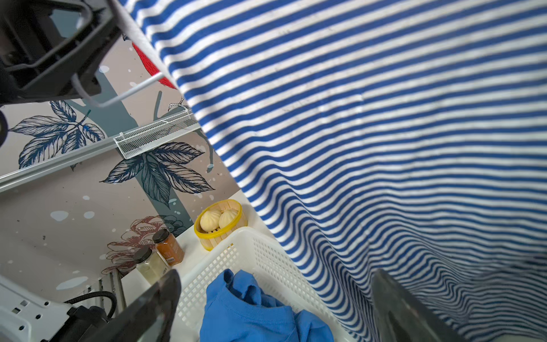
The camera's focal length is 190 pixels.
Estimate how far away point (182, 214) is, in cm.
79.0
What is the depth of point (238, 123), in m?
0.128
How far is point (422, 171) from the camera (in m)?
0.151
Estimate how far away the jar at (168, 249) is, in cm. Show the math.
Physical size ≈ 11.1 cm
Opposite edges: (158, 231), (177, 263)
Apparent size = √((177 - 158)² + (263 - 231)²) = 37 px
Depth = focal length · physical size / apparent size = 190 · 11.1 / 37 = 57.0 cm
